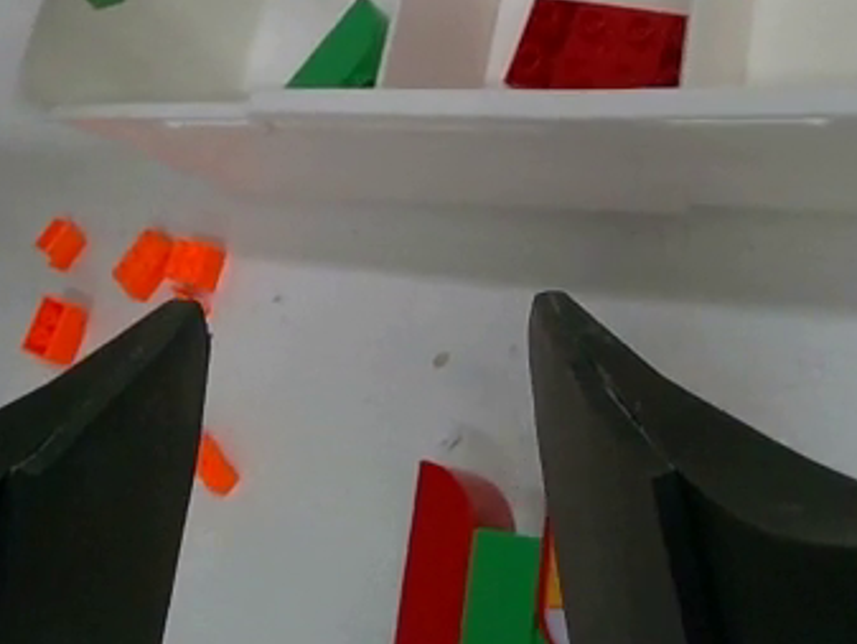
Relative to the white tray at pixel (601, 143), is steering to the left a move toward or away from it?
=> Away from.
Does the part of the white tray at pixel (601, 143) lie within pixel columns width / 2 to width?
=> Yes.
